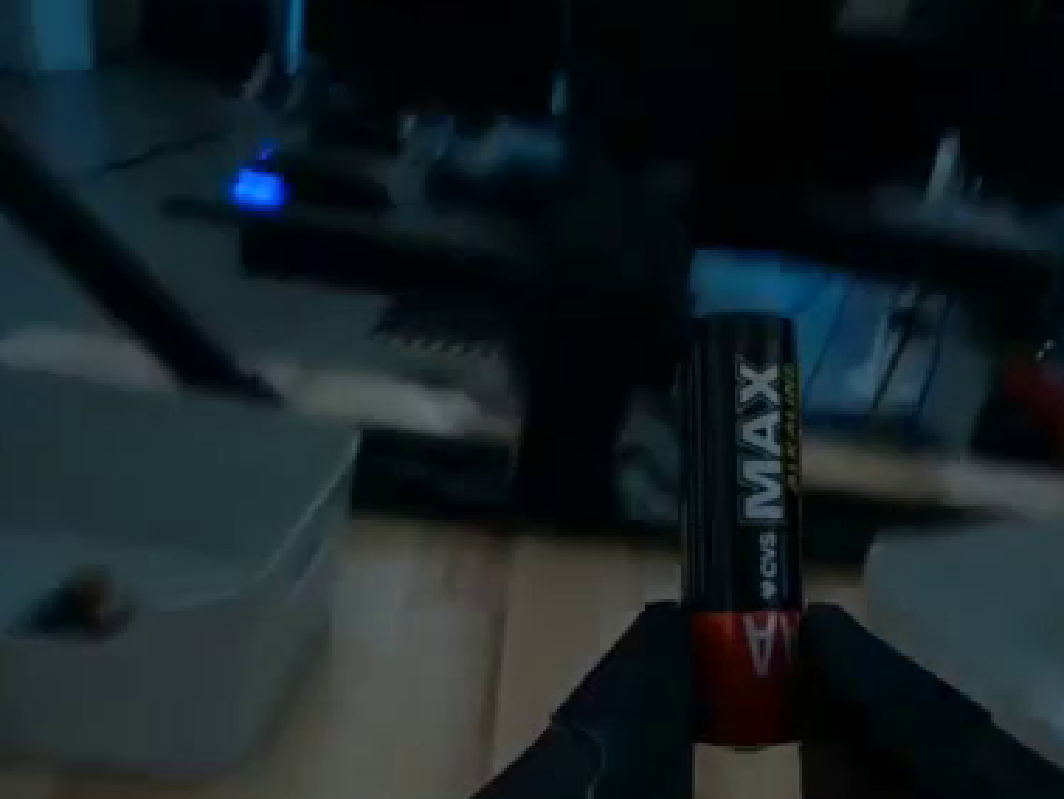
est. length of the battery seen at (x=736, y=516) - 0.05 meters
